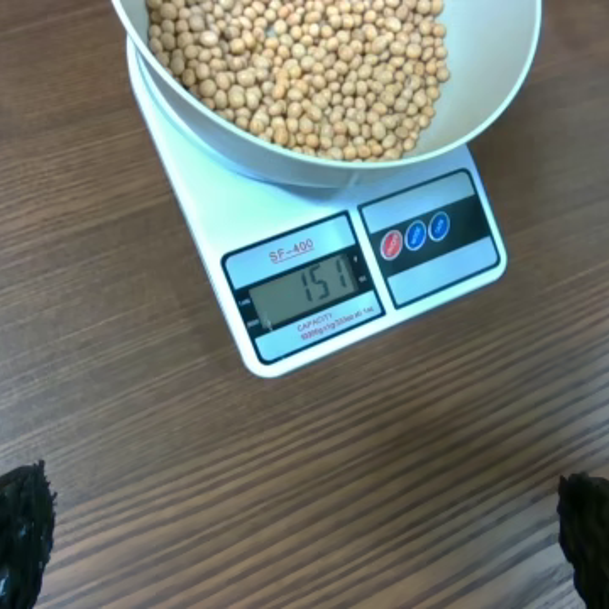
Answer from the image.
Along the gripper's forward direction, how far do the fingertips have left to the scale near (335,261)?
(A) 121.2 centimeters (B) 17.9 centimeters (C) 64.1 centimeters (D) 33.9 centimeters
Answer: (B) 17.9 centimeters
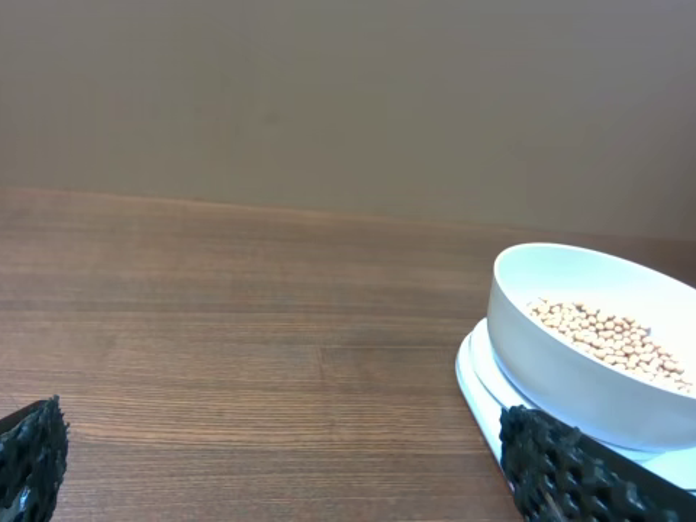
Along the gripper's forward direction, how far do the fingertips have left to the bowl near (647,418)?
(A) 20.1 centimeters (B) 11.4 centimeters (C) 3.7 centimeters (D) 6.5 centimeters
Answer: (B) 11.4 centimeters
